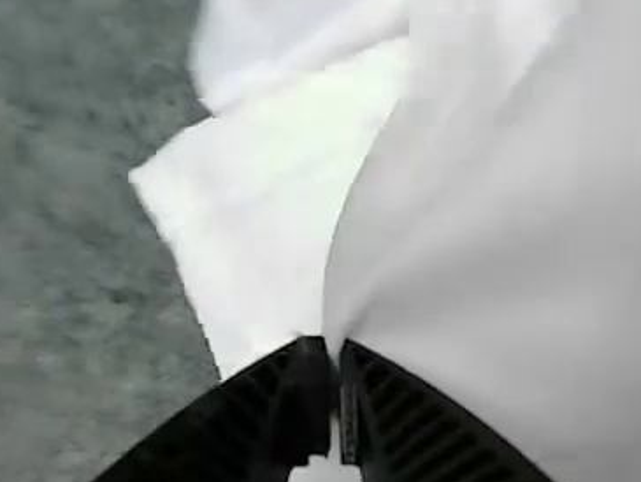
Query: hey which is further back, the spot at (x=273, y=178) or the spot at (x=316, y=361)
Result: My answer is the spot at (x=273, y=178).
Query: If I drew a straight line from the spot at (x=246, y=150) to the spot at (x=269, y=201), how long would it be? (Unit: cm)
Result: About 1.2 centimeters.
Query: Next: depth of the spot at (x=246, y=150) minus depth of the spot at (x=274, y=468). (Unit: cm)
Result: Looks like 6.9 centimeters.
